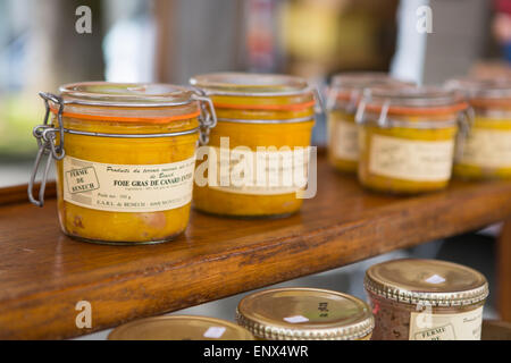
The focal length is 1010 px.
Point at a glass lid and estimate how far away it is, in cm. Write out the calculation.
Position in the image: (125, 94)
Edges: (60, 93), (191, 95)
Apparent size = √((191 − 60)² + (95 − 93)²) = 131 px
Actual size ≈ 8.6 cm
Distance = focal length × actual size ÷ apparent size = 1010 × 8.6 ÷ 131 = 66.3 cm
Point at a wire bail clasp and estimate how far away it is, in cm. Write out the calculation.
Position in the image: (47, 146)
Edges: (36, 204), (56, 95)
Apparent size = √((56 − 36)² + (204 − 95)²) = 111 px
Actual size ≈ 7.2 cm
Distance = focal length × actual size ÷ apparent size = 1010 × 7.2 ÷ 111 = 65.5 cm
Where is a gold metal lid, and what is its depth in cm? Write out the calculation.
Position in the image: (179, 329)
Edges: (112, 330), (252, 336)
Apparent size = √((252 − 112)² + (336 − 330)²) = 140 px
Actual size ≈ 8.4 cm
Distance = focal length × actual size ÷ apparent size = 1010 × 8.4 ÷ 140 = 60.6 cm
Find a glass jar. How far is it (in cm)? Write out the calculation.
Position in the image: (122, 159)
Edges: (115, 84), (128, 243)
Apparent size = √((128 − 115)² + (243 − 84)²) = 160 px
Actual size ≈ 10.4 cm
Distance = focal length × actual size ÷ apparent size = 1010 × 10.4 ÷ 160 = 65.7 cm
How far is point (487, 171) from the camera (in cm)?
92.3
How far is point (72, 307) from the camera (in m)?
0.601
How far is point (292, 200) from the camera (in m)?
0.761
